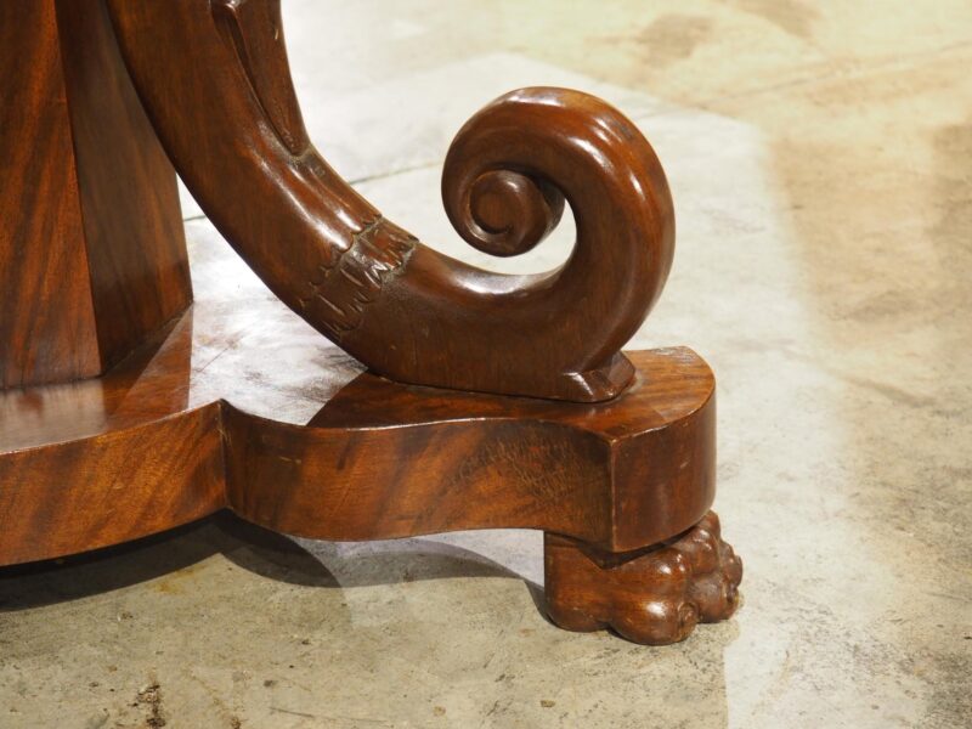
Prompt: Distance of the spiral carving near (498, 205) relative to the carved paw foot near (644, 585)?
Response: 25.8 cm

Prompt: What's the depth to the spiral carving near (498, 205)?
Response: 140.3 cm

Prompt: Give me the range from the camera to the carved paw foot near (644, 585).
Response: 144.1 cm

